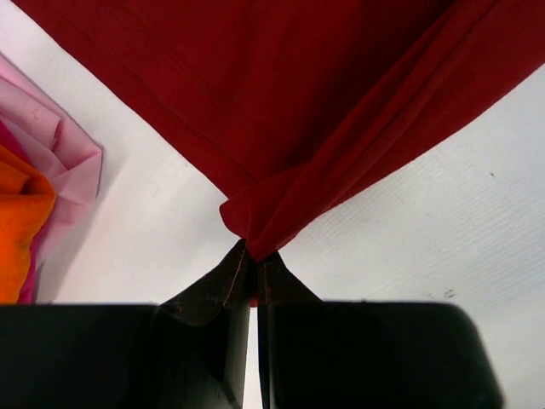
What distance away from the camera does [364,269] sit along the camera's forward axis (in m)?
0.220

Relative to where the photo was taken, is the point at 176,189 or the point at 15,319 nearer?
the point at 15,319

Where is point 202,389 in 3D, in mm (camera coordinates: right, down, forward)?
(-13, 34, 63)

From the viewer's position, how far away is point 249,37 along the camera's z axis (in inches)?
6.41

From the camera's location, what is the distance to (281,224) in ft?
0.454

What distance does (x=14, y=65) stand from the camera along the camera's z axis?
19.3 centimetres

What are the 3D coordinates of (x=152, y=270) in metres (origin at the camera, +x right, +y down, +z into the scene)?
(-0.087, 0.045, 0.246)

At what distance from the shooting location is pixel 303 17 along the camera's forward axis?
0.155 metres

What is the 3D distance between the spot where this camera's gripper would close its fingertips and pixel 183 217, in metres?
0.090

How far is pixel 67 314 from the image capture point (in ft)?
0.112

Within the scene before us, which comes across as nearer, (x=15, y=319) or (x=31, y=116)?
(x=15, y=319)

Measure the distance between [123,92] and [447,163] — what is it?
0.187m

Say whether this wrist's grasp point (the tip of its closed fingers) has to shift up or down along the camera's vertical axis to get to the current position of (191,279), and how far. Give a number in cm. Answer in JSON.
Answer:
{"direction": "down", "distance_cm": 3.5}

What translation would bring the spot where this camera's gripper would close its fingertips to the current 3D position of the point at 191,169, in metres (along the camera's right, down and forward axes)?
(-0.043, -0.042, 0.057)

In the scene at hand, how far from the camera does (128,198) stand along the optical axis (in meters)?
0.222

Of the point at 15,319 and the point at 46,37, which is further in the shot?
the point at 46,37

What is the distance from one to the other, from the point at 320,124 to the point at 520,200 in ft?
0.403

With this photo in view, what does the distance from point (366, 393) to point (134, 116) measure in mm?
202

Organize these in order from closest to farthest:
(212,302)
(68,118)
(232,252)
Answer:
(212,302)
(232,252)
(68,118)

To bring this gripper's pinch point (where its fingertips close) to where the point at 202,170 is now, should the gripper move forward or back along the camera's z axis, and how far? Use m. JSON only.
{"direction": "forward", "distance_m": 0.054}

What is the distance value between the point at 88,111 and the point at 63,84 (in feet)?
0.064

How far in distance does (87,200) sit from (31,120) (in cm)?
5.4

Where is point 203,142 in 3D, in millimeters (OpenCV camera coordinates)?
(-38, -39, 192)

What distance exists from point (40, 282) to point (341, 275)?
0.241 meters

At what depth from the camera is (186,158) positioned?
20.2 centimetres

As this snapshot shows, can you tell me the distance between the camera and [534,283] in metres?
0.208

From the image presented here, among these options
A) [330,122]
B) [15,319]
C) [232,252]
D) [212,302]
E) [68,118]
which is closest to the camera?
[15,319]
